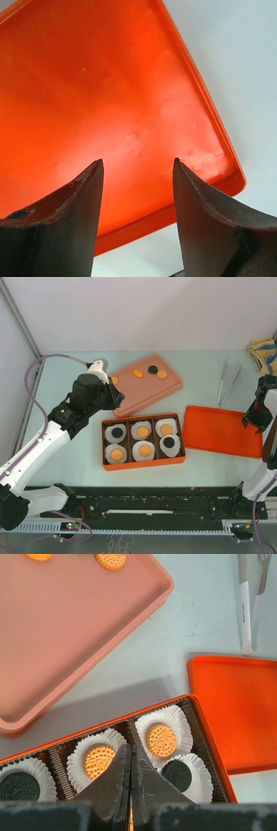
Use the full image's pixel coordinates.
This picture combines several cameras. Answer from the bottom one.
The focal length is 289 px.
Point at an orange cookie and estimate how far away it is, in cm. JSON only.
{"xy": [162, 740], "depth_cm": 42.0}
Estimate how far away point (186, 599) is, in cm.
51.0
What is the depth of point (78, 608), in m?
0.406
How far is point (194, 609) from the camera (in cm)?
51.3
